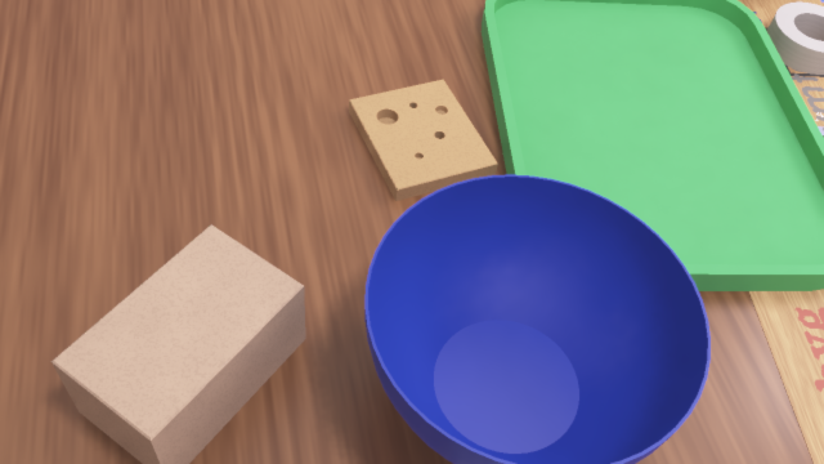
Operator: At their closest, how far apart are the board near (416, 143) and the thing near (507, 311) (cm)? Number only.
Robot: 7.2
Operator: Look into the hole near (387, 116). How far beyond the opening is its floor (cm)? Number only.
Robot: 0.7
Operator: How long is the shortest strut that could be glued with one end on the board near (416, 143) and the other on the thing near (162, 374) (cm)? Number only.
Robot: 10.1
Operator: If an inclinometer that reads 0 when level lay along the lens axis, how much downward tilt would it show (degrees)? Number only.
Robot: 51
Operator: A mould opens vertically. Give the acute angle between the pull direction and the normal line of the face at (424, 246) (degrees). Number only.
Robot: 70
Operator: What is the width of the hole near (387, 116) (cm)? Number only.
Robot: 1.3
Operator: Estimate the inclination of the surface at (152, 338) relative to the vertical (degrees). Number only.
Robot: 90
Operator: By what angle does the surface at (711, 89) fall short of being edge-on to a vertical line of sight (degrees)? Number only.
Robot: 90
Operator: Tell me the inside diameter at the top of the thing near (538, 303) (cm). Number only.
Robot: 13.9
